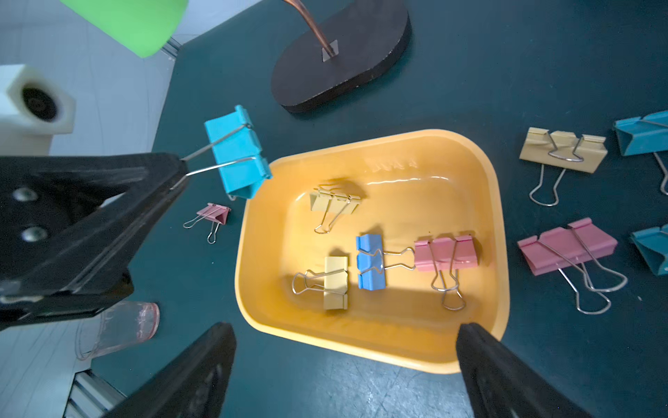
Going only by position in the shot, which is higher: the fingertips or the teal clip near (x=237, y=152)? In the shot, the teal clip near (x=237, y=152) appears higher than the fingertips.
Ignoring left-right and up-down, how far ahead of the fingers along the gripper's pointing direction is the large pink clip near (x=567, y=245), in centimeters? 8.8 centimeters ahead.
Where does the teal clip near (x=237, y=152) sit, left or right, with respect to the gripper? Left, judging by the image.
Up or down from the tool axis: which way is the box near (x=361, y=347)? To aim directly at the box near (x=361, y=347), the end effector must shift, in its own frame, down.
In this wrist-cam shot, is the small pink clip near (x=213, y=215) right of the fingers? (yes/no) No.
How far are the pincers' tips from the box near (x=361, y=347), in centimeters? 10.2 centimeters in a straight line.
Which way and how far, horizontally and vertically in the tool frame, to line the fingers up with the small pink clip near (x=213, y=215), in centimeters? The alignment correction needed for the small pink clip near (x=213, y=215) in the tool frame is 20.9 centimeters left and 9.8 centimeters down.
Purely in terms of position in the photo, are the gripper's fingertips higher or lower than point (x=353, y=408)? The gripper's fingertips are higher in the photo.
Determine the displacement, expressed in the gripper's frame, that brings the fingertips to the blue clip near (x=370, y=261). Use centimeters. The hand-frame displacement from the fingertips to the blue clip near (x=370, y=261) is 3.2 centimeters right, 6.9 centimeters down and 13.2 centimeters forward.
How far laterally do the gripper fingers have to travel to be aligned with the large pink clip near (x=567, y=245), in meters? For the large pink clip near (x=567, y=245): 0.176 meters right.
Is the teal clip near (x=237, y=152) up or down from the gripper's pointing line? In gripper coordinates, pointing straight at the teal clip near (x=237, y=152) requires the gripper to move up.
